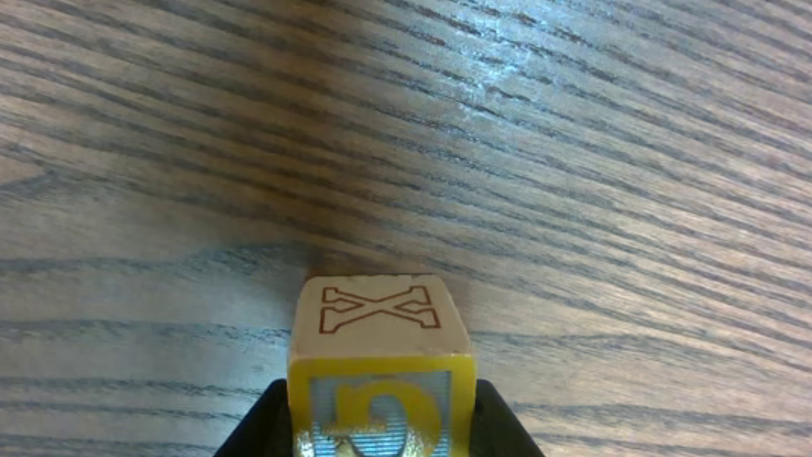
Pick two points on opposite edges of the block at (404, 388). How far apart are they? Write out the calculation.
Actual size ≈ 3.0 cm
Edges: (289, 388), (474, 388)
Apparent size = 474 - 289 = 185 px
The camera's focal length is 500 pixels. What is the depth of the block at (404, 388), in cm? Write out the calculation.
Distance = focal length · actual size / apparent size = 500 · 3.0 / 185 = 8.1 cm
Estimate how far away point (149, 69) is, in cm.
9.0
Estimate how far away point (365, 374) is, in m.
0.078
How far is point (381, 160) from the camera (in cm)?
9.8
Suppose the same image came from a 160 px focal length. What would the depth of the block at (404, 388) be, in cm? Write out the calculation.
Distance = focal length · actual size / apparent size = 160 · 3.0 / 185 = 2.6 cm
